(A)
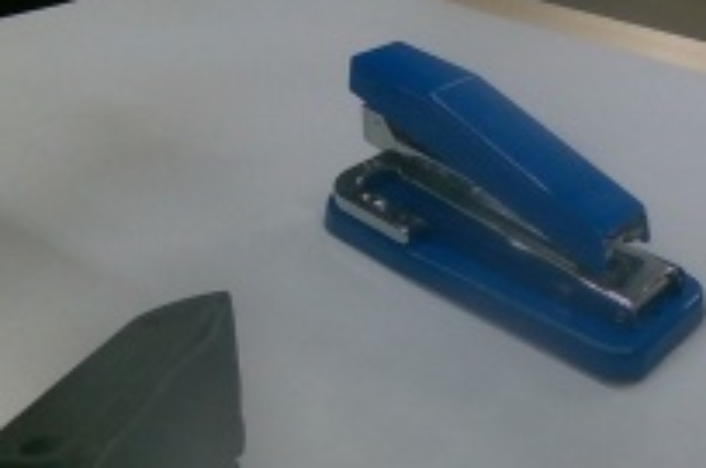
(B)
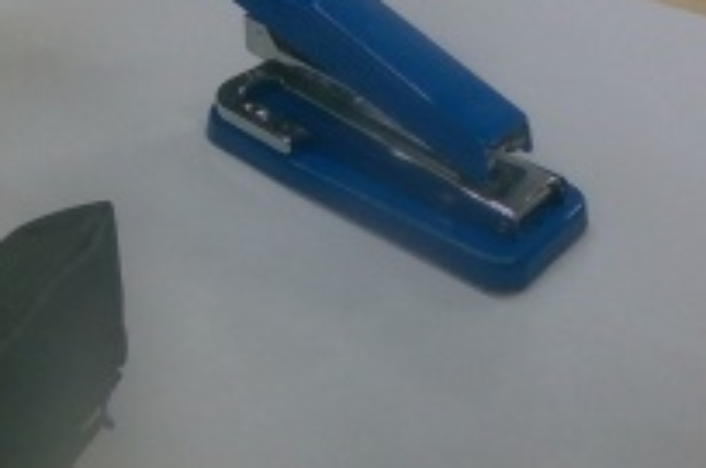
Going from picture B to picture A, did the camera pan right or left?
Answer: Left.
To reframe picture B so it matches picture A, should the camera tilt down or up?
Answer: Up.
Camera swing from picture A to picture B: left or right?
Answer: Right.
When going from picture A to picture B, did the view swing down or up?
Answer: Down.
